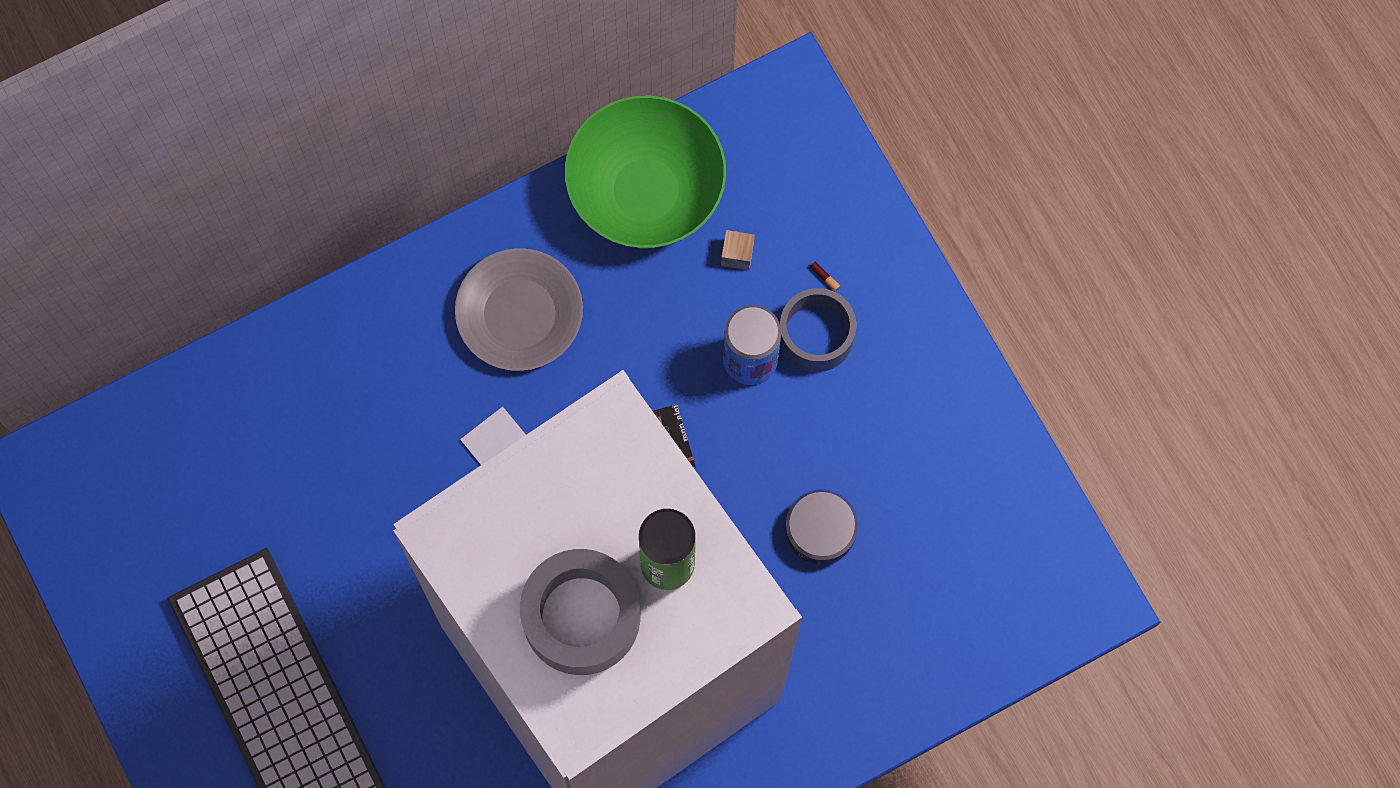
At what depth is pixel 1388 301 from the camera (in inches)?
156.04

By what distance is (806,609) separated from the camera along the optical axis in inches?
121.93

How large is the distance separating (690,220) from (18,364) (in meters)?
0.97

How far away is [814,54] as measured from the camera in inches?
129.19

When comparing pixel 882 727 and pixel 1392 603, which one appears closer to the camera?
pixel 882 727

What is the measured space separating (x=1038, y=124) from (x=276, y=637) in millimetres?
1566

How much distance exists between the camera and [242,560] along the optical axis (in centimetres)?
309.4

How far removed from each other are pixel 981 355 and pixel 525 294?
21.99 inches

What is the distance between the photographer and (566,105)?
3.67 metres

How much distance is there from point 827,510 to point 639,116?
1.778ft

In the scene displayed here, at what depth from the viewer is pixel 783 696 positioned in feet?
10.07

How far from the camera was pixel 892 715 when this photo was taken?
3.06 meters

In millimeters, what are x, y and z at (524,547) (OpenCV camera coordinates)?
(-172, 150, 2566)

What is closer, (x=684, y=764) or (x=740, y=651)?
(x=740, y=651)

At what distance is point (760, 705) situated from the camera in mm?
2981

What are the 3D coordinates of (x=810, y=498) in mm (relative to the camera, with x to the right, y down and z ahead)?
(130, 123, 3096)

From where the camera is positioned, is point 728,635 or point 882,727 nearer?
point 728,635
